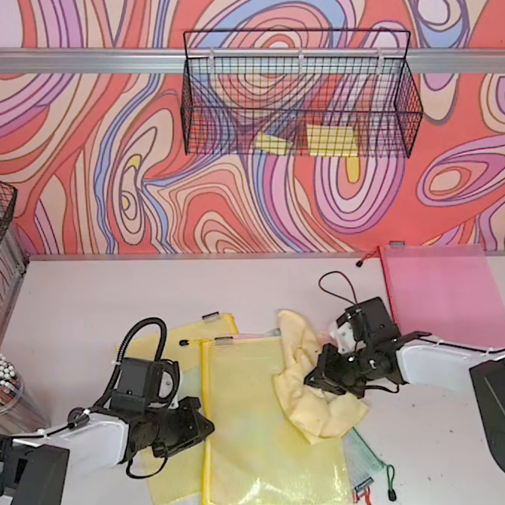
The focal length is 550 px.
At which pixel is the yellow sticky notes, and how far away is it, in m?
(324, 143), 0.845 m
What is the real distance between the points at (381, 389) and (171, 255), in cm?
61.5
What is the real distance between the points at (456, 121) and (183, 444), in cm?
76.4
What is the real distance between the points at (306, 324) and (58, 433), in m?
0.61
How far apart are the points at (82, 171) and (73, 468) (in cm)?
71.1
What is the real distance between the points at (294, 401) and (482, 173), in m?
0.61
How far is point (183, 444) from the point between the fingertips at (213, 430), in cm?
10.0
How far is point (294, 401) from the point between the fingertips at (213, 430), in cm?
15.1
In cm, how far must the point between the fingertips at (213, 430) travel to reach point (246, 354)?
17.5
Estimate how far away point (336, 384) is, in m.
0.92
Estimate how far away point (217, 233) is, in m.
1.22
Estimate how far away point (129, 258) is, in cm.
126.7
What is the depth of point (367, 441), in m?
0.94
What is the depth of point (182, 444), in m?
0.84
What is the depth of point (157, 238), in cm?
123.3
